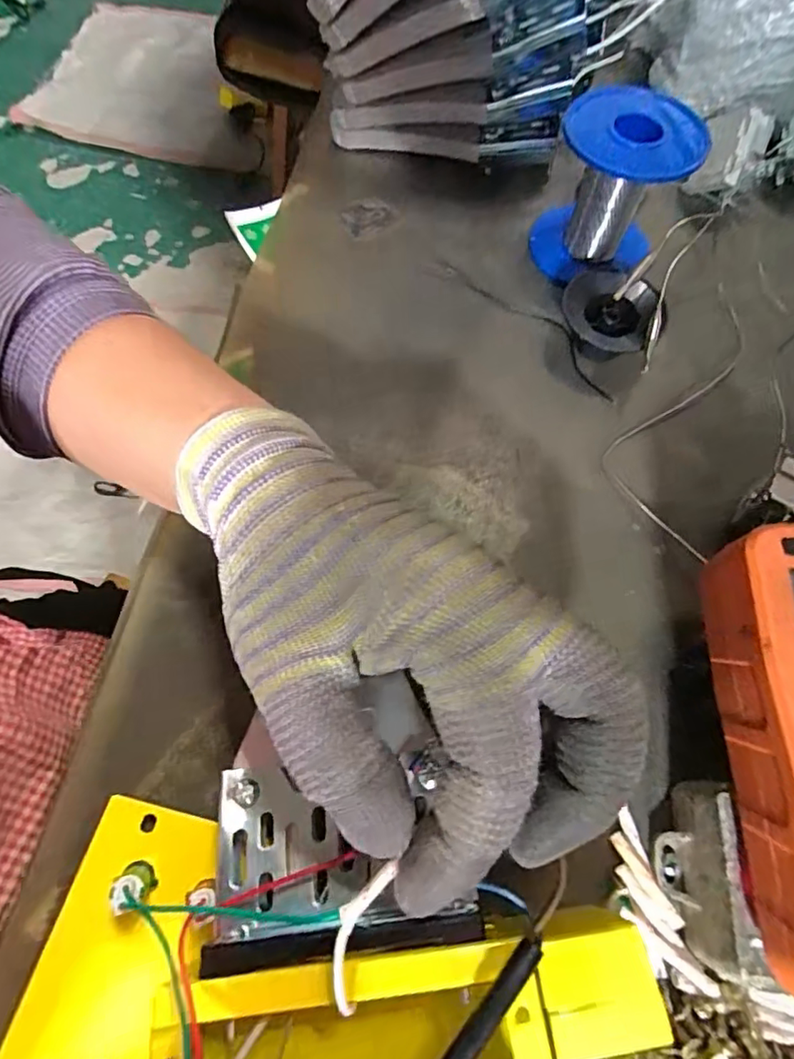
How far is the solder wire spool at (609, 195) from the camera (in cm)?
27.4
